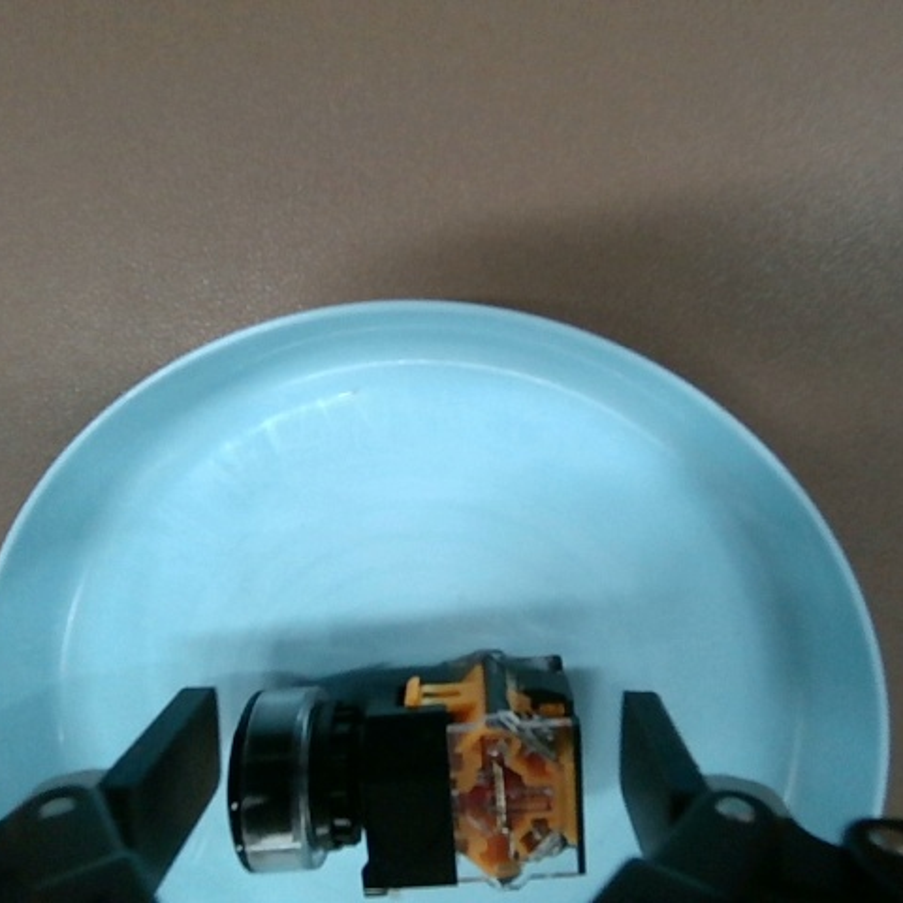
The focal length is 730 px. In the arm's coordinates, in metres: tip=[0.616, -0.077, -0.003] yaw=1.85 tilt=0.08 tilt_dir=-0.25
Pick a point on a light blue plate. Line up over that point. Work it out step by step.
Light blue plate: at (424, 473)
Going straight down, the gripper lands at: (419, 735)
Gap right in the picture: about 0.004 m
Gap up in the picture: about 0.061 m
Picture right, in the arm's axes = (cos(yaw), sin(yaw)) = (cos(1.85), sin(1.85)) = (-0.276, 0.961)
Picture up, in the arm's axes = (-sin(yaw), cos(yaw)) = (-0.961, -0.276)
Move = gap right * picture right + gap up * picture up = 0.004 * (-0.276, 0.961) + 0.061 * (-0.961, -0.276) = (-0.060, -0.013) m
Target = tip + move = (0.616, -0.077) + (-0.060, -0.013) = (0.556, -0.090) m
Length of the move = sqrt((-0.060)^2 + (-0.013)^2) = 0.061 m
Lined up before moving (within 0.02 m)? 0.061 >= 0.02, so no
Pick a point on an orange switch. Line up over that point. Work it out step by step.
Orange switch: at (478, 772)
Going straight down, the gripper lands at: (419, 735)
Gap right in the picture: about 0.015 m
Gap up in the picture: about 0.007 m (as if seen from straight overhead; perspective puts the point's pixel below the landing spot)
Picture right, in the arm's axes = (cos(yaw), sin(yaw)) = (cos(1.85), sin(1.85)) = (-0.276, 0.961)
Picture up, in the arm's axes = (-sin(yaw), cos(yaw)) = (-0.961, -0.276)
Move = gap right * picture right + gap up * picture up = 0.015 * (-0.276, 0.961) + 0.007 * (-0.961, -0.276) = (-0.011, 0.012) m
Target = tip + move = (0.616, -0.077) + (-0.011, 0.012) = (0.605, -0.065) m
Length of the move = sqrt((-0.011)^2 + 0.012^2) = 0.016 m
Lined up before moving (within 0.02 m)? 0.016 < 0.02, so yes
